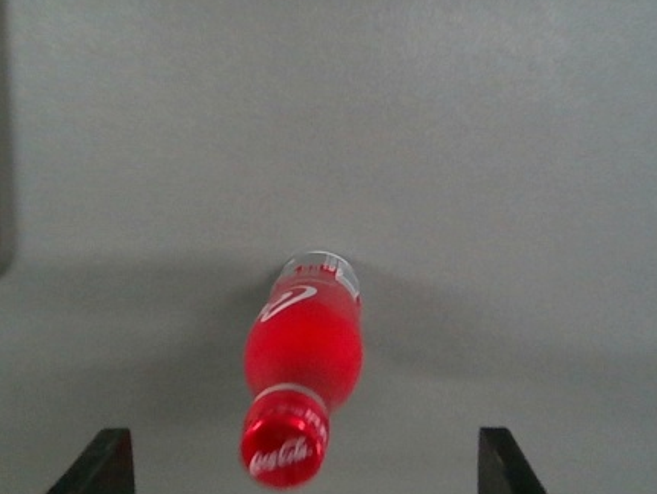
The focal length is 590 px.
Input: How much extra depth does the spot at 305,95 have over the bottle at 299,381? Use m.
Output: It's 0.125 meters deeper.
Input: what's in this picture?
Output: A red Coca-Cola bottle sits on a bare grey surface, with two dark gripper fingertips at the bottom edge.
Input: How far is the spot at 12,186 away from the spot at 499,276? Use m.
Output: It's about 0.291 meters.
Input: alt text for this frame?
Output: A red Coca-Cola bottle on a plain grey surface, seen from a gripper camera.
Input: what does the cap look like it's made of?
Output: Shiny red metal or plastic
